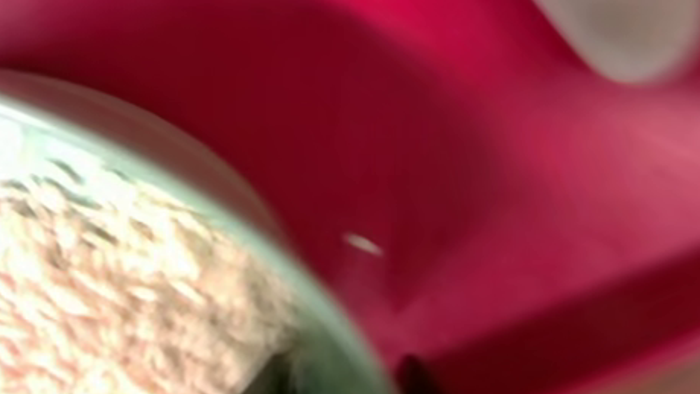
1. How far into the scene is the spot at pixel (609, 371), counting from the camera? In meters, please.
~0.107 m.
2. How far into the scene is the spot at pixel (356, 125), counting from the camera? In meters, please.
~0.092 m.
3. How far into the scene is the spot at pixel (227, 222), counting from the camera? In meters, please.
~0.083 m.
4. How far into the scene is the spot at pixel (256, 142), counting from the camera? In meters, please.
~0.091 m.
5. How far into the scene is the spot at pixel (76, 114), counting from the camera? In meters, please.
~0.077 m.
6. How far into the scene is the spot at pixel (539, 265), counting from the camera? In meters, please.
~0.111 m.
